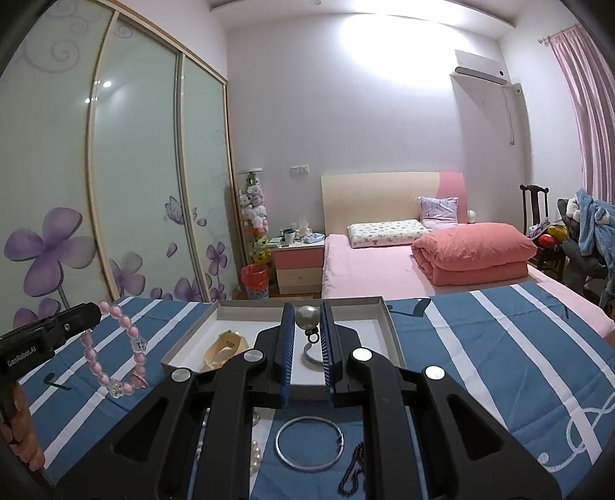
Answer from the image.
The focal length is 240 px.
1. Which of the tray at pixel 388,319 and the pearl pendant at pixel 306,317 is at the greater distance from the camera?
tray
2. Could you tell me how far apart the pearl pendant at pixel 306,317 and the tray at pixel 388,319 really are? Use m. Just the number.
0.3
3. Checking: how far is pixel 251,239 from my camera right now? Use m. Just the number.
2.3
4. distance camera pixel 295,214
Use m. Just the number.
2.3
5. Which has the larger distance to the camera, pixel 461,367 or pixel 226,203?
pixel 226,203
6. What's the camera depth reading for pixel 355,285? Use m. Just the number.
1.2
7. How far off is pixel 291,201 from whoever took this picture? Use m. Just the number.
2.3
